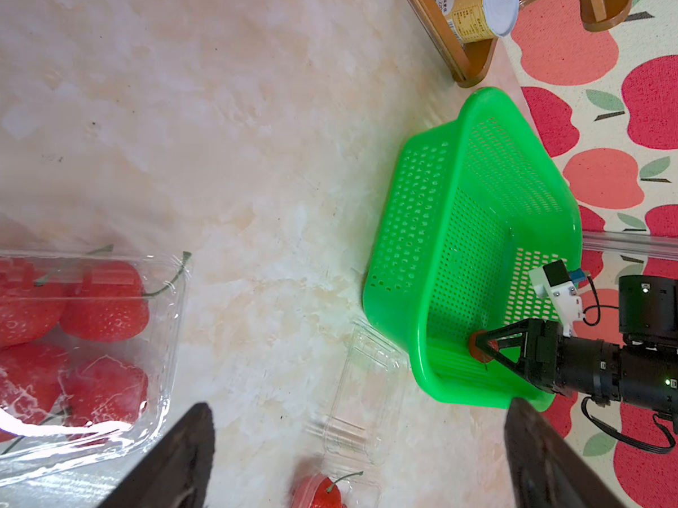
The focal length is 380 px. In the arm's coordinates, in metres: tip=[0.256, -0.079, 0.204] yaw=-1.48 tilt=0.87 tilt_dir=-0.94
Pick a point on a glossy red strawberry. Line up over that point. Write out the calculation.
Glossy red strawberry: at (24, 369)
Where the gripper would land: (144, 290)
Error right in the picture ≈ -0.051 m
Error up in the picture ≈ -0.023 m
Picture right, in the arm's axes = (cos(yaw), sin(yaw)) = (cos(-1.48), sin(-1.48)) = (0.091, -0.996)
Picture up, in the arm's axes = (-sin(yaw), cos(yaw)) = (0.996, 0.091)
Move = error right · picture right + error up · picture up = -0.051 · (0.091, -0.996) + (-0.023) · (0.996, 0.091) = (-0.028, 0.049) m
New position = tip + move = (0.256, -0.079) + (-0.028, 0.049) = (0.228, -0.030) m
Length of the move = √((-0.028)² + 0.049²) = 0.056 m
Lined up already (within 0.02 m)? 0.056 ≥ 0.02, so no
